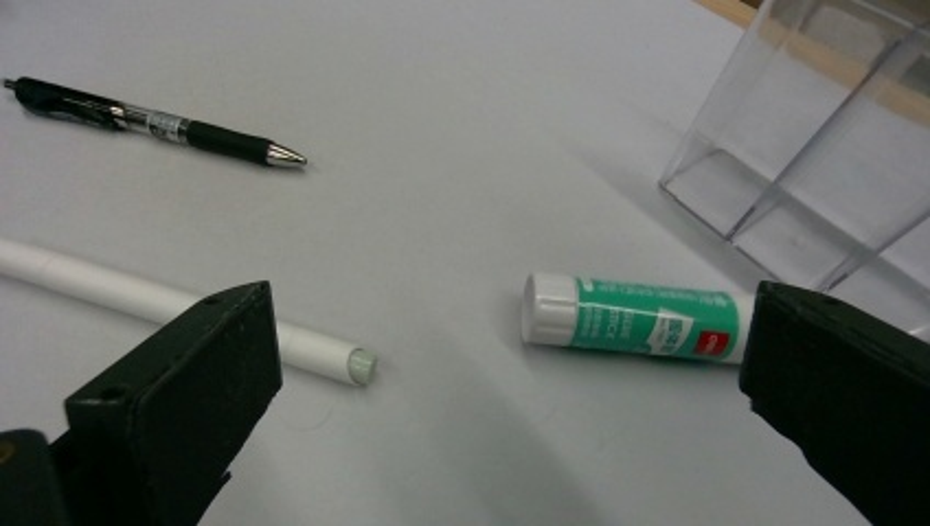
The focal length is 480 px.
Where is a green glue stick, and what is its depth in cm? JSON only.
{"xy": [637, 318], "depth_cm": 16.1}
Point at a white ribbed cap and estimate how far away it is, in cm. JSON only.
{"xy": [551, 292], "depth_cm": 16.1}
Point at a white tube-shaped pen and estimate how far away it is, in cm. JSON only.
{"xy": [82, 279], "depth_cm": 16.1}
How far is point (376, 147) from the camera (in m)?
0.23
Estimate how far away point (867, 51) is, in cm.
15.6
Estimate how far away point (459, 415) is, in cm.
15.8
